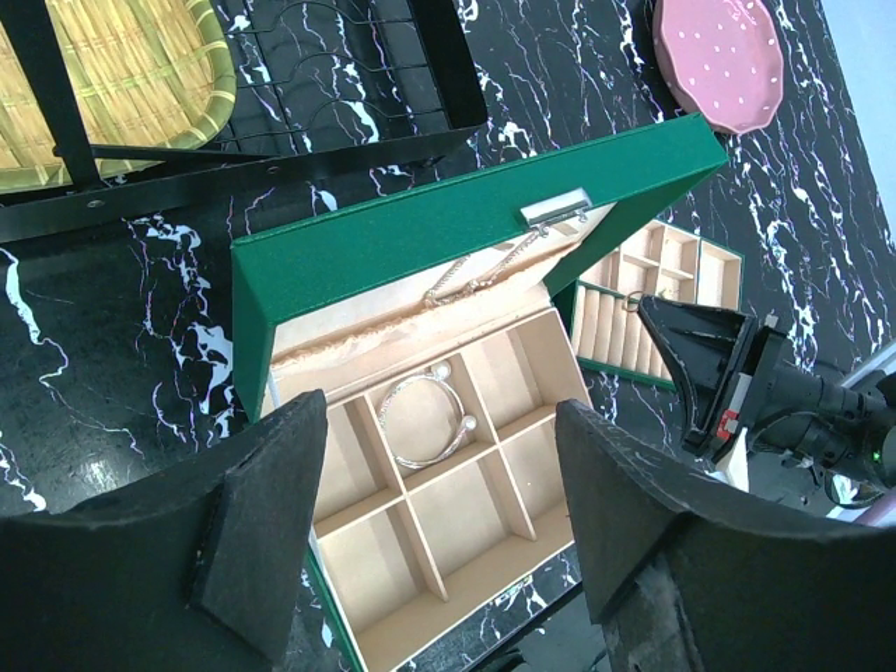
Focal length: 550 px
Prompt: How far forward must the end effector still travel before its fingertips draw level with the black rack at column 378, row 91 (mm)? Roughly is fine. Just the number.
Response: 340

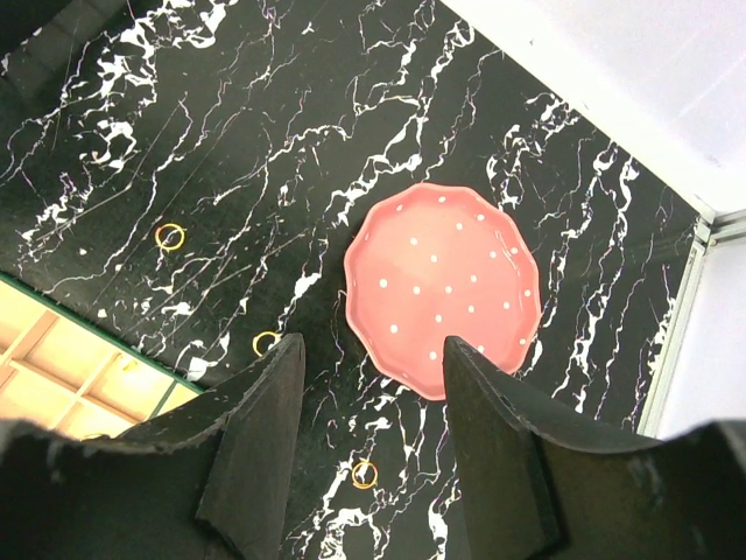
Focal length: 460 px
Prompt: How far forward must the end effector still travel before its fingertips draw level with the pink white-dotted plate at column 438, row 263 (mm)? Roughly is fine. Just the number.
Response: 209

